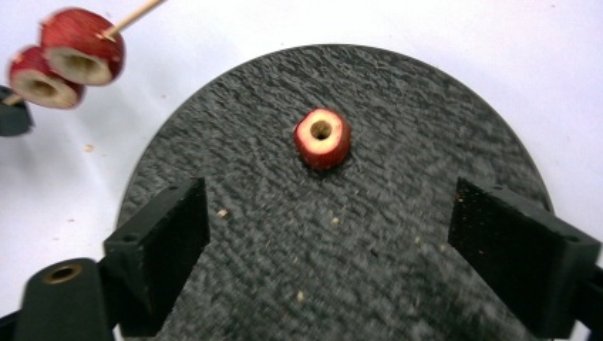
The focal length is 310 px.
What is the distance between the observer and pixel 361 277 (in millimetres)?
147

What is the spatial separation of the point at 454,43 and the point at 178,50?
0.199 m

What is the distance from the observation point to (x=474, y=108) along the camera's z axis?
0.159 meters

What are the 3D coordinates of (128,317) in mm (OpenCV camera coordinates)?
(-38, 33, 68)

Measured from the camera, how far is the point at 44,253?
7.31 inches

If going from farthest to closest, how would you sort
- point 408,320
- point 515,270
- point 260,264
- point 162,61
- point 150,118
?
1. point 162,61
2. point 150,118
3. point 260,264
4. point 408,320
5. point 515,270

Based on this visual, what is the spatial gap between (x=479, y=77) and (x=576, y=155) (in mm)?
67

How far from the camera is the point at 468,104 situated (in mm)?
160

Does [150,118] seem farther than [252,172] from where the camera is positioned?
Yes

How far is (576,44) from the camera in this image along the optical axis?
0.620ft

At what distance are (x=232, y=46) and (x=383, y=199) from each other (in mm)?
160

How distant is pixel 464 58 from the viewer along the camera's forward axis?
0.646ft

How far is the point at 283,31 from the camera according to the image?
229 mm

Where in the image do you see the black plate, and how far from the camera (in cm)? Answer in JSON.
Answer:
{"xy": [398, 176], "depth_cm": 16.2}

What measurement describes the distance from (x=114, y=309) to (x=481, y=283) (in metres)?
0.137

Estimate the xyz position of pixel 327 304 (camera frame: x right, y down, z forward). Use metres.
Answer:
(0.013, 0.063, 0.144)

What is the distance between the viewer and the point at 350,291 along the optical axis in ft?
0.474

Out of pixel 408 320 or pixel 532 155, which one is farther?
pixel 532 155
